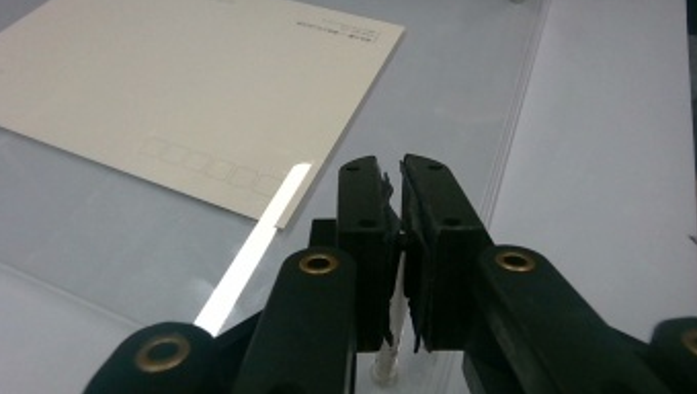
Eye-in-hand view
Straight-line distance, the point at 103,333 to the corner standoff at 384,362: 85 millimetres.
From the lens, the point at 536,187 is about 171 millimetres away.
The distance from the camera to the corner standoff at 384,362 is 123 millimetres.
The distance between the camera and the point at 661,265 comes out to 150 millimetres.
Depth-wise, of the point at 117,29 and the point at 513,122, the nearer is the point at 513,122.
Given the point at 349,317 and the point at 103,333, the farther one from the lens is the point at 103,333.
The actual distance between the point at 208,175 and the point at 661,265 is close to 167 millimetres.
